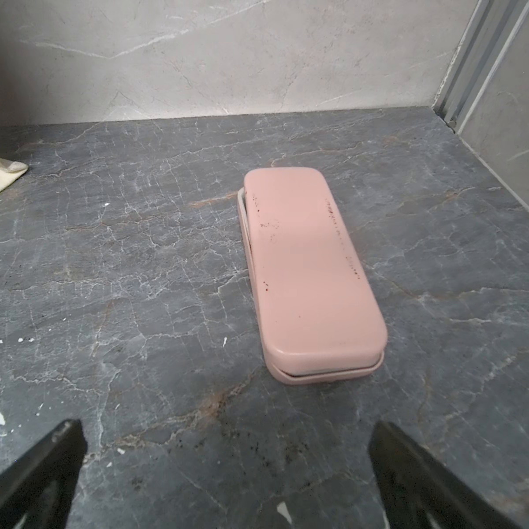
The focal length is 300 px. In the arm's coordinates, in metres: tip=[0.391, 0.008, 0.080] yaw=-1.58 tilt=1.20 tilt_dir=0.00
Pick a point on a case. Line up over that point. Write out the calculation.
Case: pixel (309, 266)
Going straight down, the gripper lands at: (239, 476)
Error right in the picture: about 0.047 m
Error up in the picture: about 0.102 m
Picture right, in the arm's axes = (cos(yaw), sin(yaw)) = (cos(-1.58), sin(-1.58)) = (-0.009, -1.000)
Picture up, in the arm's axes = (-sin(yaw), cos(yaw)) = (1.000, -0.009)
Move = error right * picture right + error up * picture up = 0.047 * (-0.009, -1.000) + 0.102 * (1.000, -0.009) = (0.102, -0.048) m
New position = tip + move = (0.391, 0.008) + (0.102, -0.048) = (0.493, -0.040) m
Distance to move = sqrt(0.102^2 + (-0.048)^2) = 0.113 m
Lined up to begin with (within 0.02 m)? 0.113 >= 0.02, so no
